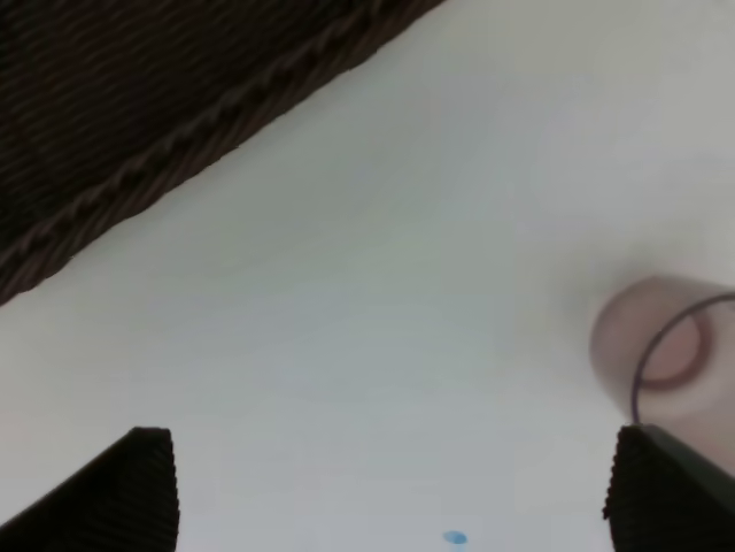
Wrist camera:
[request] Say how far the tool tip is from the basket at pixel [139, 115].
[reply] 0.249 metres away.
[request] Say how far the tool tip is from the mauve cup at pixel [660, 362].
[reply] 0.227 metres away.
